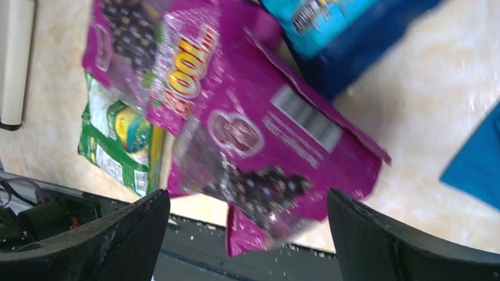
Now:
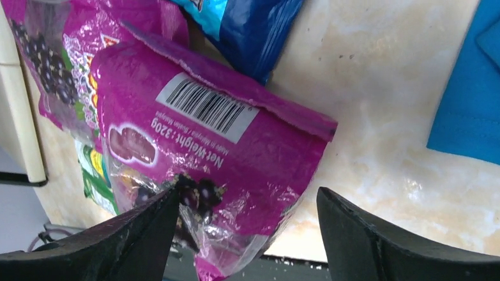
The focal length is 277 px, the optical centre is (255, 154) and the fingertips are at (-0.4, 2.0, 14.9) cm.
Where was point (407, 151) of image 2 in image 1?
[423, 180]
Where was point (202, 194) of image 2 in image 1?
[288, 186]
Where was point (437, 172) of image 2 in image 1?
[439, 199]
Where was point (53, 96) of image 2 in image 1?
[122, 59]
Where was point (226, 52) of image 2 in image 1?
[308, 71]
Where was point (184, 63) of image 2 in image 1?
[293, 80]
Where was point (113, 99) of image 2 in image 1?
[228, 91]
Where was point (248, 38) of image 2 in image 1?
[337, 70]
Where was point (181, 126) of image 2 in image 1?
[289, 129]
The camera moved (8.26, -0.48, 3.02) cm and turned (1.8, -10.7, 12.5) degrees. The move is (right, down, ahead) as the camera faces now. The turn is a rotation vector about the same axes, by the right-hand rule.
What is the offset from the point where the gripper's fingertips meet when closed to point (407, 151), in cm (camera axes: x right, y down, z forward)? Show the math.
Match in image 1: (423, 180)
Lens distortion: small
With the camera's turn undone = (423, 180) rotated by (-1.8, 10.7, -12.5) degrees = (507, 144)
Parallax in x = 507 − 407 = 100 px
Pixels from centre = 507 − 255 = 252 px
Depth = (focal length × move right − pixels from centre × move ahead) ÷ parallax = (277 × 8.26 − 252 × 3.02) ÷ 100 = (2288.02 − 761.04) ÷ 100 = 1526.98 ÷ 100 = 15.3 cm
Right of the camera = (x − centre x) × depth ÷ focal length = (407 − 255) × 15.3 ÷ 277 = 8.4 cm
Down from the camera = (y − centre y) × depth ÷ focal length = (151 − 154) × 15.3 ÷ 277 = -0.2 cm
From the fingertips = (right, down, depth) − fingertips = (8.4, -0.2, 15.3) − (-0.4, 2.0, 14.9) = (8.8, -2.2, 0.4) cm
Between the fingers? no
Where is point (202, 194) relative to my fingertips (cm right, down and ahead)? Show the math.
Match in image 1: (288, 186)
Lens distortion: small
With the camera's turn undone = (288, 186) rotated by (-1.8, 10.7, -12.5) degrees = (350, 182)
Parallax in x = 350 − 202 = 148 px
Pixels from centre = 350 − 255 = 95 px
Depth = (focal length × move right − pixels from centre × move ahead) ÷ parallax = (277 × 8.26 − 95 × 3.02) ÷ 148 = (2288.02 − 286.9) ÷ 148 = 2001.12 ÷ 148 = 13.5 cm
Right of the camera = (x − centre x) × depth ÷ focal length = (202 − 255) × 13.5 ÷ 277 = -2.6 cm
Down from the camera = (y − centre y) × depth ÷ focal length = (194 − 154) × 13.5 ÷ 277 = 1.9 cm
From the fingertips = (right, down, depth) − fingertips = (-2.6, 1.9, 13.5) − (-0.4, 2.0, 14.9) = (-2.2, -0.1, -1.4) cm
Between the fingers? maybe
